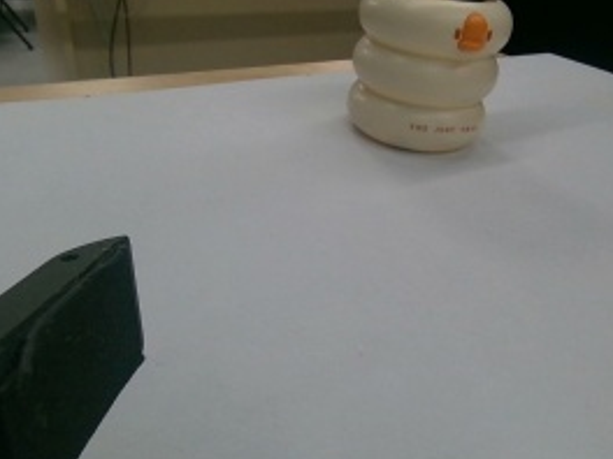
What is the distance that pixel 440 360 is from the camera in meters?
0.19

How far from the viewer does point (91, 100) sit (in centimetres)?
39.1

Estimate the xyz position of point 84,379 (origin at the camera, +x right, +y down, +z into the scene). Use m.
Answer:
(-0.033, 0.022, 0.076)

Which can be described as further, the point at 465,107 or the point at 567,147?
the point at 567,147

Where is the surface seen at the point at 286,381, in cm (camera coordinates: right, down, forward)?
(-0.7, 5.4, 17.9)

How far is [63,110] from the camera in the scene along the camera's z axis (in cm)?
36.9

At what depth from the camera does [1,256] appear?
0.23 meters

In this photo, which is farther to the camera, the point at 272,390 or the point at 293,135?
the point at 293,135

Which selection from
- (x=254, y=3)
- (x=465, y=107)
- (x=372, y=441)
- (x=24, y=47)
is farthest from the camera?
(x=24, y=47)

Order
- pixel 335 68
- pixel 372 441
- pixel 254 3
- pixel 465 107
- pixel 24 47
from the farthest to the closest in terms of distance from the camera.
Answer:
1. pixel 24 47
2. pixel 254 3
3. pixel 335 68
4. pixel 465 107
5. pixel 372 441

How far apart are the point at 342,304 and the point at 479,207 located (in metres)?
0.13

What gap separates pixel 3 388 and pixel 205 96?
388mm

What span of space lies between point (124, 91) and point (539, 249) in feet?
1.17

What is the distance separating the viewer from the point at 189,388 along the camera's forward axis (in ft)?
0.57

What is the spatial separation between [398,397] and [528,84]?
0.47 metres

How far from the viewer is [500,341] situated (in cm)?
20.3

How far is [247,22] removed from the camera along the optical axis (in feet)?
5.21

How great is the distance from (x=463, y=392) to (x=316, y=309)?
0.07 m

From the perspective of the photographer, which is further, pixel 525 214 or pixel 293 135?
pixel 293 135

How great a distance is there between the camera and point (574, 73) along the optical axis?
594 millimetres

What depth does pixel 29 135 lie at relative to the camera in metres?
0.33

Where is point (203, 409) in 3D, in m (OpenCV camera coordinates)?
(-0.034, 0.060, 0.167)

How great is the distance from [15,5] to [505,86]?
3.44m
